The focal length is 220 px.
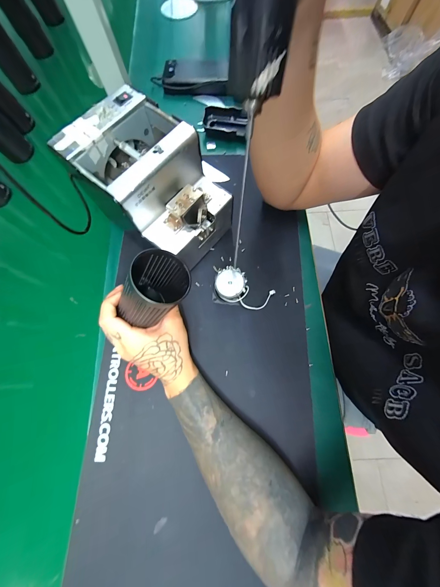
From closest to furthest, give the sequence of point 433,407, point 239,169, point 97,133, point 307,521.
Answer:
point 433,407 < point 307,521 < point 97,133 < point 239,169

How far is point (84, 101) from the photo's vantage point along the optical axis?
0.68m

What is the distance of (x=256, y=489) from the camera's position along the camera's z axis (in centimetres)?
21.7

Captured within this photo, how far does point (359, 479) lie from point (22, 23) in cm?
166.3

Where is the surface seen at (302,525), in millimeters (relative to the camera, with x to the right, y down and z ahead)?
(79, 221, 209)

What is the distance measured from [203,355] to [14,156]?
0.56 metres

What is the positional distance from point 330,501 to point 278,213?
0.41m

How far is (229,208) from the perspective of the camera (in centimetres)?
32.7

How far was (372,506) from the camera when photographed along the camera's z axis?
69.4 centimetres

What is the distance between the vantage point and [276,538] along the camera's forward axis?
0.20 metres

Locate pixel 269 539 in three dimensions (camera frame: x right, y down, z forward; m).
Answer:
(0.045, 0.225, 0.201)

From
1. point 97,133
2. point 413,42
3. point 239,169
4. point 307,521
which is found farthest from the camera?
point 413,42

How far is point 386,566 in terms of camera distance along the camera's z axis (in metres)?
0.16

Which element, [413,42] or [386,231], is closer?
[386,231]

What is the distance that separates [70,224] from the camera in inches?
21.87

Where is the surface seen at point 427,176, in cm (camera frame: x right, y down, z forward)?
(18.1, -10.2, 19.1)

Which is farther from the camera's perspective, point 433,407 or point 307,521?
point 307,521

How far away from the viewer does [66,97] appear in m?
0.64

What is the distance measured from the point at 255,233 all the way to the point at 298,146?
0.482 feet

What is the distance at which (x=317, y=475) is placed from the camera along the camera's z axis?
0.27 metres

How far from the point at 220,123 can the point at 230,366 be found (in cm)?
47.3

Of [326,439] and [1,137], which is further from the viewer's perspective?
[1,137]

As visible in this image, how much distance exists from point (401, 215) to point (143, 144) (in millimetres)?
334
